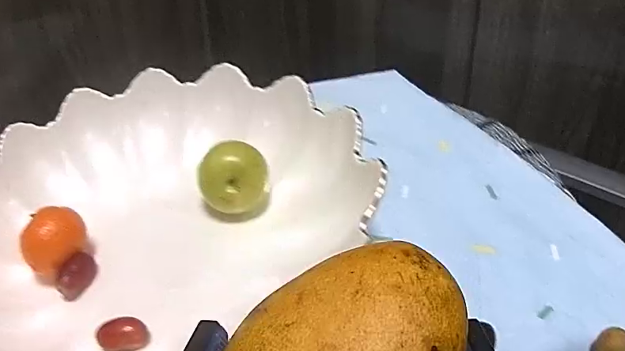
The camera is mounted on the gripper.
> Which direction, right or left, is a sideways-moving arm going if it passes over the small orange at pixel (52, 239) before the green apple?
right
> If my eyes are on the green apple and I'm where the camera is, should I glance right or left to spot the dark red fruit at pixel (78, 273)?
left
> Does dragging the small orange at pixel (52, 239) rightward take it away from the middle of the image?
no
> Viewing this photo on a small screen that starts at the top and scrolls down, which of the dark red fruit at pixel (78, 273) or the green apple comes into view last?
the dark red fruit
